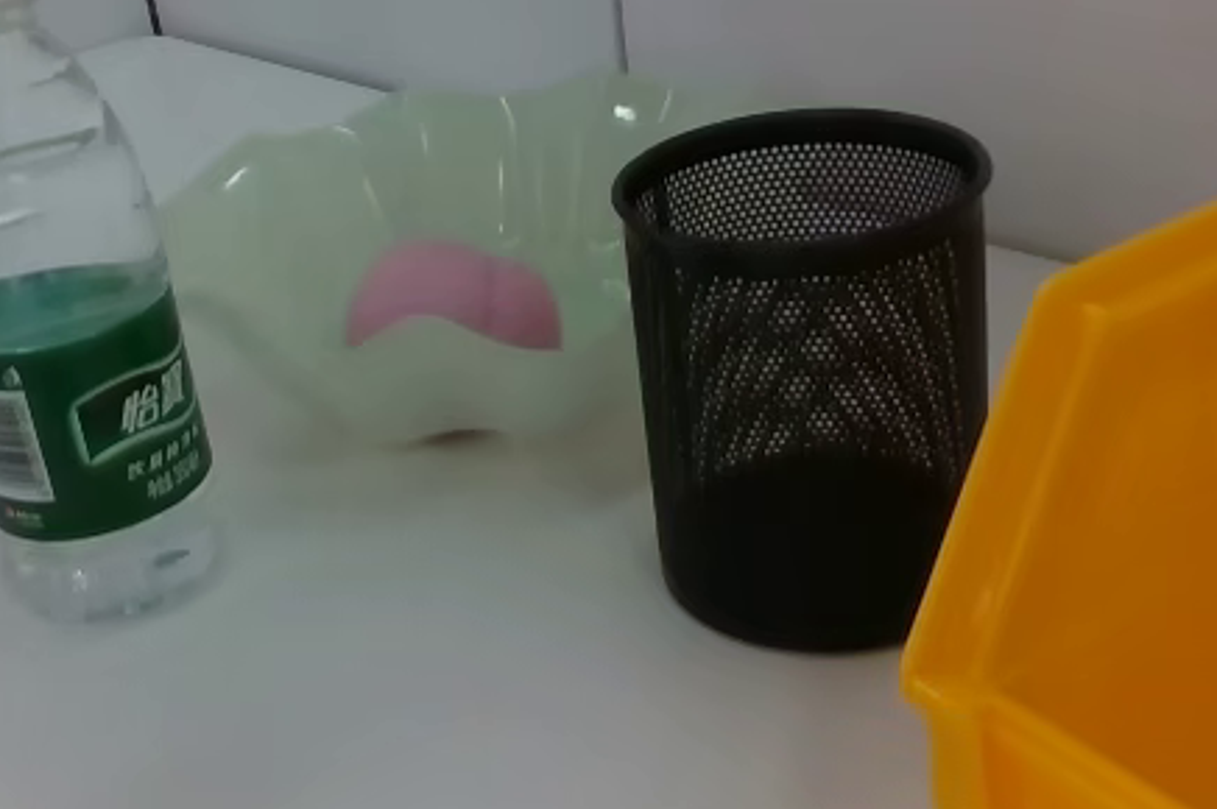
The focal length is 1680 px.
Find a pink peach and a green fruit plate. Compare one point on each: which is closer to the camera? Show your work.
Pink peach: at (453, 302), depth ≈ 48.2 cm
Green fruit plate: at (288, 218), depth ≈ 58.8 cm
Comparison: 48.2 < 58.8
Closer to the camera: pink peach
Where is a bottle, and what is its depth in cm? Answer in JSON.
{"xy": [62, 355], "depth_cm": 40.6}
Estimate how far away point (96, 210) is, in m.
0.406
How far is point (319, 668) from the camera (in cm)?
40.9
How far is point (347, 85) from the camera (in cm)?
83.9
